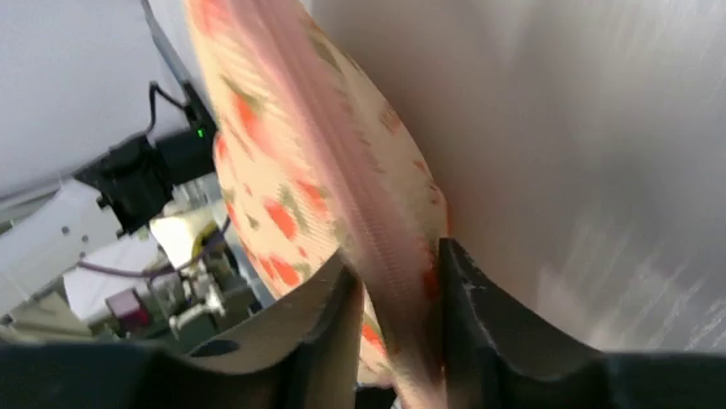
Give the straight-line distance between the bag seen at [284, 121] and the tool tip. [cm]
5.4 cm.

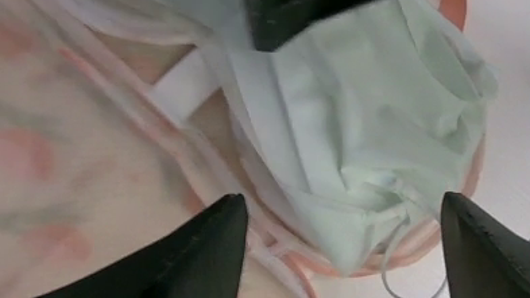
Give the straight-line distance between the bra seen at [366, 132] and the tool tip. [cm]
12.4 cm.

